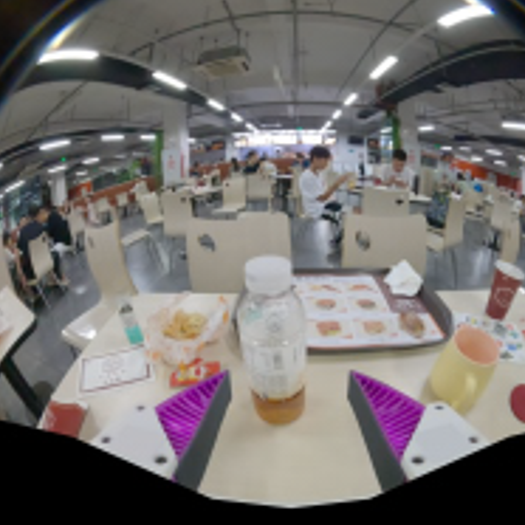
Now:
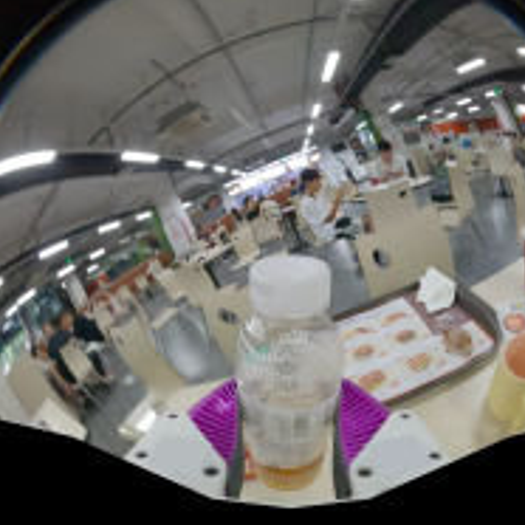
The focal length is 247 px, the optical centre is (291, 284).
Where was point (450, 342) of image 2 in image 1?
[404, 322]
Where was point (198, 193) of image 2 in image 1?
[206, 133]
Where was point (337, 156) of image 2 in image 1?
[350, 148]
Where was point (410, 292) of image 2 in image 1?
[380, 274]
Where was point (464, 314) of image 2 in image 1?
[422, 307]
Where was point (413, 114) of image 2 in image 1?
[440, 141]
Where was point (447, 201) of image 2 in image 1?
[437, 227]
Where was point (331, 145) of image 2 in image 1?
[349, 136]
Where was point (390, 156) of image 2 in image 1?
[402, 166]
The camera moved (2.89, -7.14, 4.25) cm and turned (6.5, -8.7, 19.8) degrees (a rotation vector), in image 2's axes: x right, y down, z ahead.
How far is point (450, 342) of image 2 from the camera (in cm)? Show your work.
Match in image 1: (404, 322)
Lens distortion: too large to triangulate
Estimated depth ≈ 35.5 cm
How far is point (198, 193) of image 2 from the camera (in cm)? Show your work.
Match in image 1: (206, 133)
Lens distortion: too large to triangulate
Estimated depth ≈ 748.8 cm
